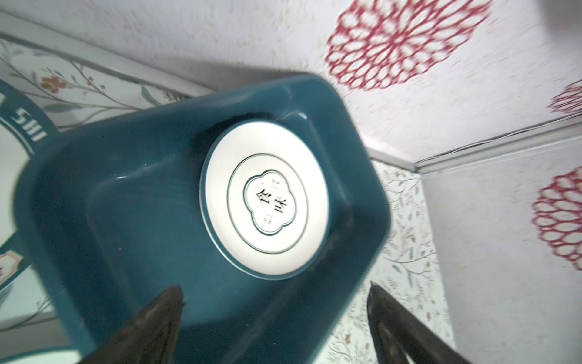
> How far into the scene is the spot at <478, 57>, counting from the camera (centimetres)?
About 27.5 centimetres.
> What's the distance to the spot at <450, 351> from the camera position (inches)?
Around 2.2 inches.
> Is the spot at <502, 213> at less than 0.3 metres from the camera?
no
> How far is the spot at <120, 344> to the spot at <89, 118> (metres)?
Roughly 0.216 metres.
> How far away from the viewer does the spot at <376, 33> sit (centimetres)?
Its depth is about 23.9 centimetres.
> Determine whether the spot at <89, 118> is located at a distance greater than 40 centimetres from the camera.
no
